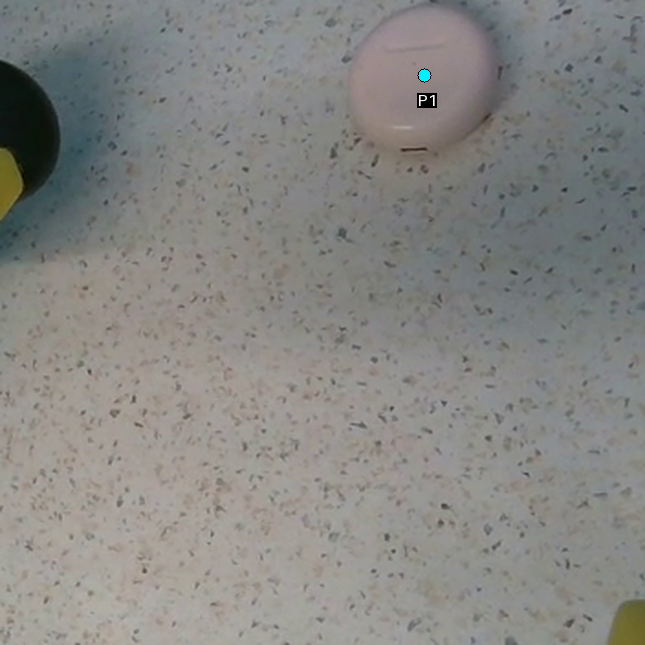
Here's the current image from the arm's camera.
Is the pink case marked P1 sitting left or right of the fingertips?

right

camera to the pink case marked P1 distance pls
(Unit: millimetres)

231

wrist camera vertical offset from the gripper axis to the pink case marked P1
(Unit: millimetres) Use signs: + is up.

56

